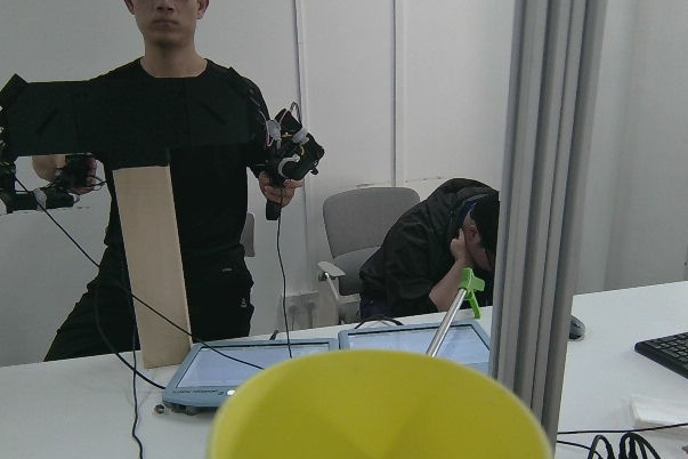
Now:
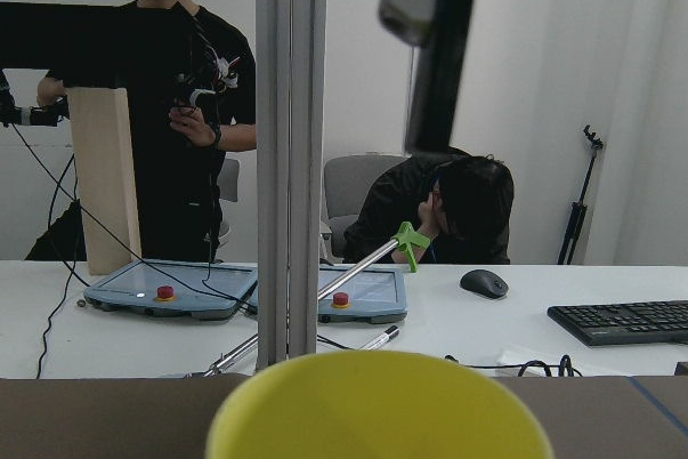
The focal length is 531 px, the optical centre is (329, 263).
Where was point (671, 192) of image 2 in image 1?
[657, 197]
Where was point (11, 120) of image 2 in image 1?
[25, 206]
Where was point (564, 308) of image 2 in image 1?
[652, 343]
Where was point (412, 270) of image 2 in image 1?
[476, 315]
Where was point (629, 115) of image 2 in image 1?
[608, 128]
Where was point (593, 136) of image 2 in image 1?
hidden
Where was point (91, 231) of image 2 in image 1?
[146, 320]
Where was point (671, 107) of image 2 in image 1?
[647, 117]
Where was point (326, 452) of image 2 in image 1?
out of view
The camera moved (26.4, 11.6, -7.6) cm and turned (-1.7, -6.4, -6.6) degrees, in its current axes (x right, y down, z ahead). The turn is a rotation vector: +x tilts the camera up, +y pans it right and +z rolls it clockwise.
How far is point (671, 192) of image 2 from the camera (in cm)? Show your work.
Match in image 1: (657, 197)
Lens distortion: small
Without the rotation = (657, 197) rotated by (1.7, 6.4, 6.6) degrees = (754, 220)
Parallax in x = 754 - 671 = 83 px
Pixels from centre = 754 - 329 = 425 px
Depth = (focal length * move right - pixels from centre * move ahead) / parallax = (531 * 26.4 - 425 * (-7.6)) / 83 = (14018.4 - (-3230)) / 83 = 17248.4 / 83 = 207.8 cm
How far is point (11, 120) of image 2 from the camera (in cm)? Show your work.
Match in image 1: (25, 206)
Lens distortion: small
Without the rotation = (25, 206) rotated by (1.7, 6.4, 6.6) degrees = (107, 164)
Parallax in x = 107 - 11 = 96 px
Pixels from centre = 107 - 329 = -222 px
Depth = (focal length * move right - pixels from centre * move ahead) / parallax = (531 * 26.4 - (-222) * (-7.6)) / 96 = (14018.4 - 1687.2) / 96 = 12331.2 / 96 = 128.5 cm
